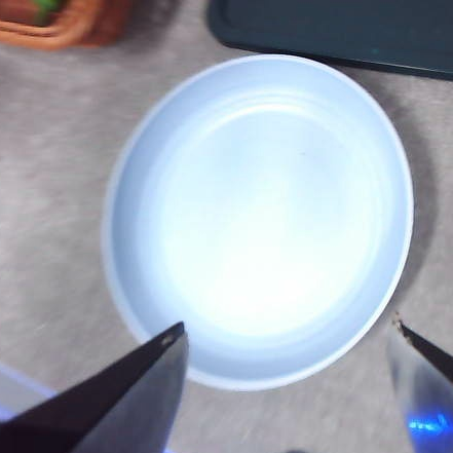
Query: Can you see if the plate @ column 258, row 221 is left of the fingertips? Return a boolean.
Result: true
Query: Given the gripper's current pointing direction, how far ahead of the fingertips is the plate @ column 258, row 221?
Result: 171mm
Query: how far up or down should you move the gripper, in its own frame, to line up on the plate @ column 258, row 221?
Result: down: 22mm
